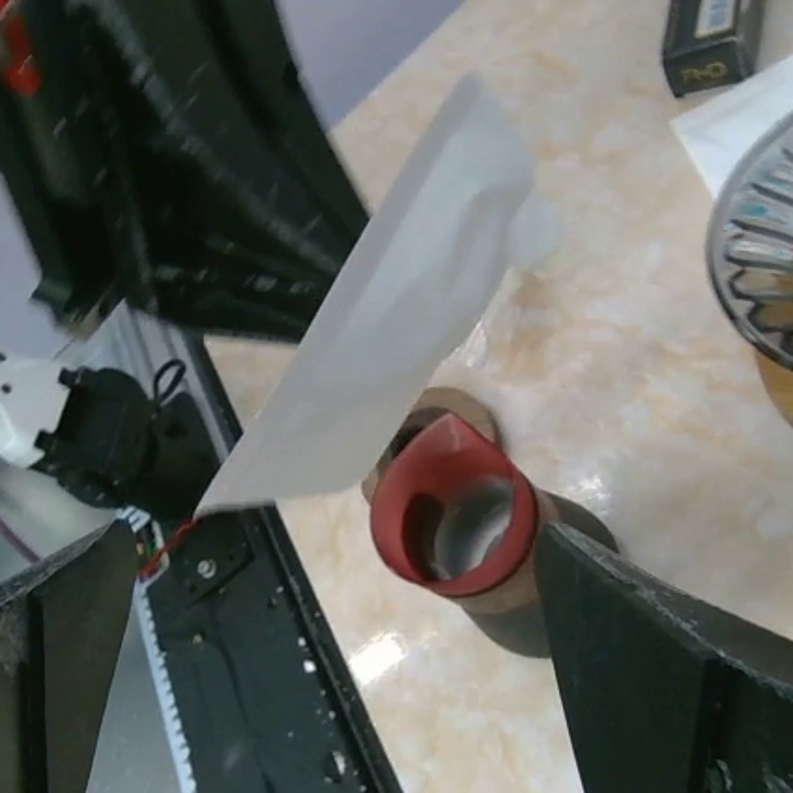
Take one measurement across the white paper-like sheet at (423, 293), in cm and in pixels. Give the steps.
Actual size ≈ 10.2 cm
Edge pixels: (301, 494), (519, 138)
Size in the image = sqrt((519 - 301)^2 + (494 - 138)^2) = 417 px
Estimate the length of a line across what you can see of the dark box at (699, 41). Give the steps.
Actual size ≈ 5.8 cm
Edge pixels: (664, 41), (758, 41)
Size in the image = 758 - 664 = 94 px
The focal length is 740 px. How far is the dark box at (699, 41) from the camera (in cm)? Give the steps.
Distance from the camera = focal length * actual size / size in the image = 740 * 5.8 / 94 = 45.7 cm
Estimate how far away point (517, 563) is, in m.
0.310
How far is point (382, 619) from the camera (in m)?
0.465
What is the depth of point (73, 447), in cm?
49.4
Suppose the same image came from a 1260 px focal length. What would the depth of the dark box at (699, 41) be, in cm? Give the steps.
Distance from the camera = focal length * actual size / size in the image = 1260 * 5.8 / 94 = 77.7 cm
